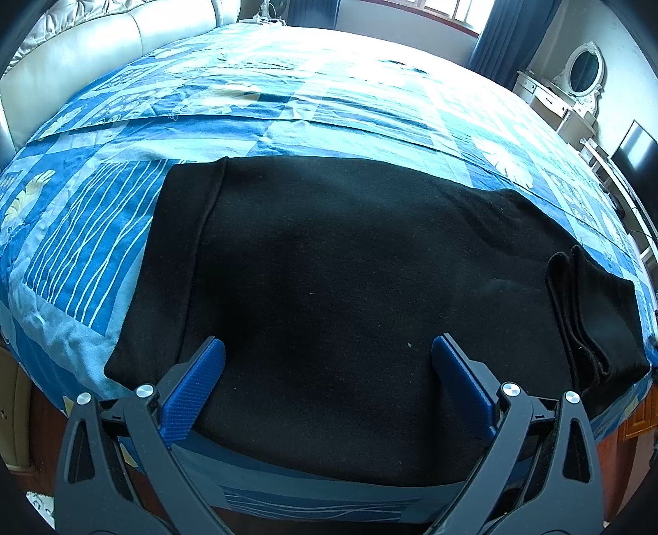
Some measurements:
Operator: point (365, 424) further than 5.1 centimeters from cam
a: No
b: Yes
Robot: b
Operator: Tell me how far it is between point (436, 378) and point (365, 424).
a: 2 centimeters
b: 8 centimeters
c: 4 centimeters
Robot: c
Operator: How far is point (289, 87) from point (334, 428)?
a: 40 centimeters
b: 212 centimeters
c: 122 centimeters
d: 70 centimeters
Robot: a
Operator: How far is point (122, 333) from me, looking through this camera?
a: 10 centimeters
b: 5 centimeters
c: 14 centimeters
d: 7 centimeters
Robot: a
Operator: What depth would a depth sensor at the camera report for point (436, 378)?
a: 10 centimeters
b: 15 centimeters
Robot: a
